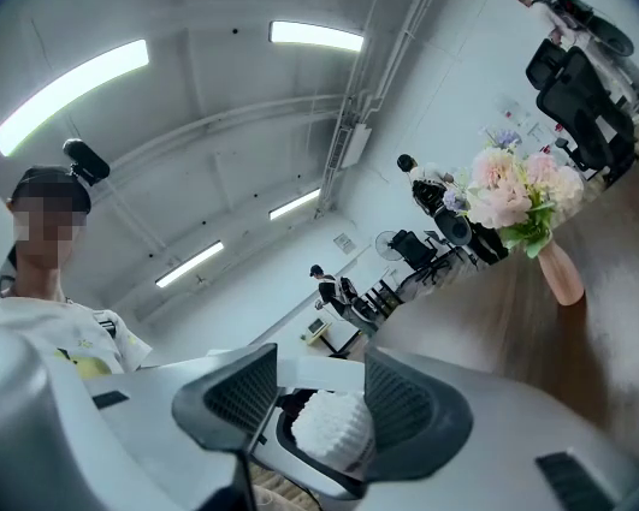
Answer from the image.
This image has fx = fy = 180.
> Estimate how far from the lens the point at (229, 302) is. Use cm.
351
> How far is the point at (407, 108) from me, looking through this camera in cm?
228
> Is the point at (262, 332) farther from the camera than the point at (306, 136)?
Yep.
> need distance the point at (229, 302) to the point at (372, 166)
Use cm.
410
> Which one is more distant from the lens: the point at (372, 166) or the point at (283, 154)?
point at (372, 166)
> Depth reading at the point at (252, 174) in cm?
278
